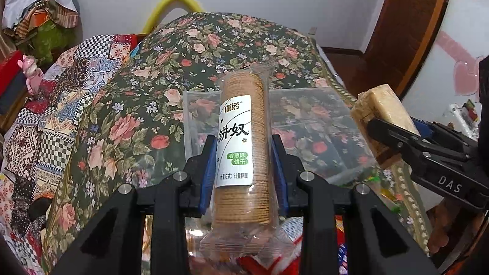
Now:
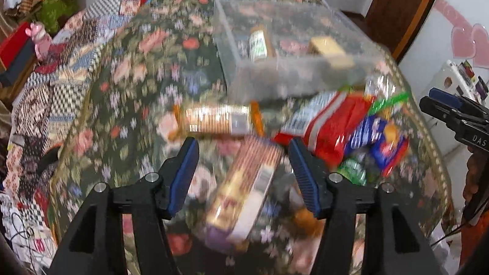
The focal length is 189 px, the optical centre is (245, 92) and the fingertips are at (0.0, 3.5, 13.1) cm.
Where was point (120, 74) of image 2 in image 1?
[94, 160]
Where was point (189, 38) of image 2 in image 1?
[159, 133]
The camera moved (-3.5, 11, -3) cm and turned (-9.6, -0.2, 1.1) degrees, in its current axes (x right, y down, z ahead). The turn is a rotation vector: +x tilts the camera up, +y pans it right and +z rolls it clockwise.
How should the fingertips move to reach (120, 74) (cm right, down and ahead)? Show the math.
Match in image 1: (94, 160)
Lens distortion: too large to triangulate
Estimated depth ≈ 26.6 cm
Right of the camera ≈ -21.0 cm
Down from the camera ≈ -3.0 cm
Offset = (right, down, depth) − fingertips = (-21.0, -3.0, 26.6) − (0.0, 3.5, 13.1) = (-21.0, -6.5, 13.5) cm
Between the fingers? no
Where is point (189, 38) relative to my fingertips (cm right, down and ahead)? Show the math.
Match in image 1: (159, 133)
Lens distortion: too large to triangulate
Estimated depth ≈ 30.0 cm
Right of the camera ≈ -9.3 cm
Down from the camera ≈ -9.2 cm
Offset = (right, down, depth) − fingertips = (-9.3, -9.2, 30.0) − (0.0, 3.5, 13.1) = (-9.3, -12.7, 16.9) cm
Between the fingers? no
